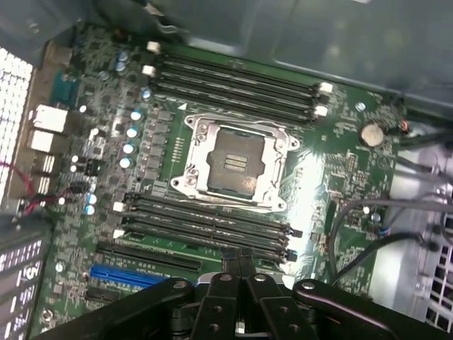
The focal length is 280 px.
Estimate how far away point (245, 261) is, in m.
0.138
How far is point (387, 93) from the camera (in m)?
0.250
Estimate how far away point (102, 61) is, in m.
0.244
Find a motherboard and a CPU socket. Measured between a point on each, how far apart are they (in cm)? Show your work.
Motherboard: pixel (200, 152), depth: about 23.9 cm
CPU socket: pixel (236, 157), depth: about 24.5 cm
Offset across the image: about 3.1 cm
Depth offset = 24.5 - 23.9 = 0.6 cm
Straight-line distance = sqrt(offset across the image^2 + depth offset^2) = sqrt(3.1^2 + 0.6^2) = 3.2 cm
